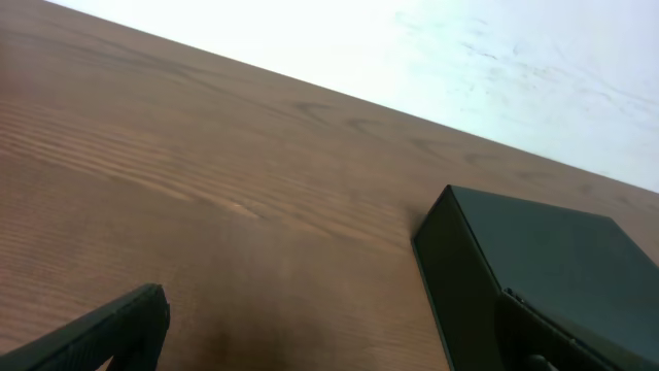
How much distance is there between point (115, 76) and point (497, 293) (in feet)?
1.608

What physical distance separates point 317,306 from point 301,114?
0.306 metres

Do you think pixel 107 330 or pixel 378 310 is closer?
pixel 107 330

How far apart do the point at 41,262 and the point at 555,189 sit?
2.210 ft

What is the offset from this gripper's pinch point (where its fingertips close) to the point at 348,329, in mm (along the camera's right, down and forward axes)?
(13, 78, 166)

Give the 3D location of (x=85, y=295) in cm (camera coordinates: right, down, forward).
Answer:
(-16.5, 7.3, 22.2)

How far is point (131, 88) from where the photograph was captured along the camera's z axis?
1.377 ft

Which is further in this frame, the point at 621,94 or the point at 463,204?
the point at 621,94

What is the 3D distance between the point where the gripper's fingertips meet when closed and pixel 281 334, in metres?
0.168

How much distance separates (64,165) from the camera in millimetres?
297

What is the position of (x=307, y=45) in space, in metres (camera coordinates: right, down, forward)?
(-0.043, -0.237, 0.562)

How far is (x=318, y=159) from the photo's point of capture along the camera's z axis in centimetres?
42.4

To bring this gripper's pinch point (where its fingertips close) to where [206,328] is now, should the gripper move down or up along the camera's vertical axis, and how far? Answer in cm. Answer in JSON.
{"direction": "down", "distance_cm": 6.4}

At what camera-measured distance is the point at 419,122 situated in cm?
60.4

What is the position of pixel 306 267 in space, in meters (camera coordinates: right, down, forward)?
(-0.023, 0.071, 0.293)

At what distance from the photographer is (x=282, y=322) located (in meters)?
0.249

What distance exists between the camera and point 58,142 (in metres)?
0.316

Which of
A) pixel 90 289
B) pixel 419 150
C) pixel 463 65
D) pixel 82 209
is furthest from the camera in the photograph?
pixel 463 65

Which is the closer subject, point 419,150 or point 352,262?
point 352,262

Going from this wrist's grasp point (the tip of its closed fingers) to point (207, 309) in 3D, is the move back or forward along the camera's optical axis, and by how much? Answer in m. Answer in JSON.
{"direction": "forward", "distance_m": 0.144}

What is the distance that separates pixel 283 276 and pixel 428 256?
0.460 feet

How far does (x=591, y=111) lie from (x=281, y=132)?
0.573 meters

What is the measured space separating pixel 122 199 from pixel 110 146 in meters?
0.077

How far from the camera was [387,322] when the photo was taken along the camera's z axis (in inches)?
10.89

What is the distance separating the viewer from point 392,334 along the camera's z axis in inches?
10.58

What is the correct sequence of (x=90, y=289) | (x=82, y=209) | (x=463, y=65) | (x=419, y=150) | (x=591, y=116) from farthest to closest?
(x=591, y=116)
(x=463, y=65)
(x=419, y=150)
(x=82, y=209)
(x=90, y=289)

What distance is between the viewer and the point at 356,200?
0.385m
